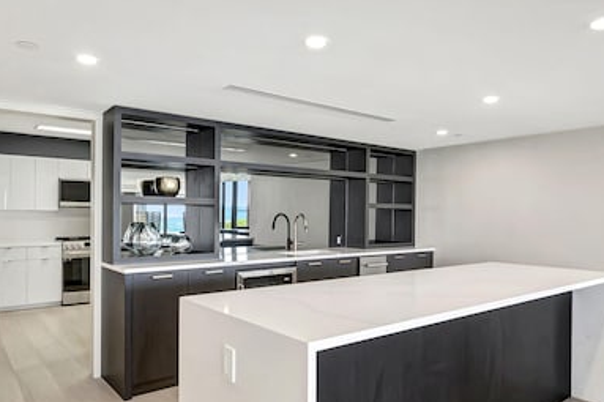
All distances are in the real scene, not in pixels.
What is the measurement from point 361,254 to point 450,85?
8.06 ft

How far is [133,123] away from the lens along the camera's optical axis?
13.3 feet

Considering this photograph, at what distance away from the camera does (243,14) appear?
1982 mm

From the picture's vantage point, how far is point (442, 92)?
3.17m

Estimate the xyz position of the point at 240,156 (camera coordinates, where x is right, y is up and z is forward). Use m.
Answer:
(-0.86, 0.62, 6.82)

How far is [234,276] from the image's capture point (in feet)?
13.2

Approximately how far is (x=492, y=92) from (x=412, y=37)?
123 cm

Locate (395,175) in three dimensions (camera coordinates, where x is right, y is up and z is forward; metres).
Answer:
(1.18, 0.31, 5.92)

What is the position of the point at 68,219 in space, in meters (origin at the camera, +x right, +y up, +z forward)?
(-3.31, -0.28, 6.91)

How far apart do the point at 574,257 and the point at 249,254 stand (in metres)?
3.17

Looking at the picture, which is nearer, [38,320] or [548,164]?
[548,164]

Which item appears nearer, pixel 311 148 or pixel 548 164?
pixel 548 164

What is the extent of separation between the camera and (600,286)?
320 cm

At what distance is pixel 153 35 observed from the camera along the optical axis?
2240 mm

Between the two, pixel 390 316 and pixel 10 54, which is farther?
pixel 10 54

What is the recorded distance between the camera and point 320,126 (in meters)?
4.41

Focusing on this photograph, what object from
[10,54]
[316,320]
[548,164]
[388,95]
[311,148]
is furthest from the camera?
[311,148]

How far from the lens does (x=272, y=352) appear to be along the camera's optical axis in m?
1.68

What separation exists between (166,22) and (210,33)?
0.66 ft

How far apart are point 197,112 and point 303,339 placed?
8.91 ft

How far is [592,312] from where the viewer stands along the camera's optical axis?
3257mm

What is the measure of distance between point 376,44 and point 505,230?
3.46m

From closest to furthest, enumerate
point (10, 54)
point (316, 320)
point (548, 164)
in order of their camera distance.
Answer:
point (316, 320) < point (10, 54) < point (548, 164)
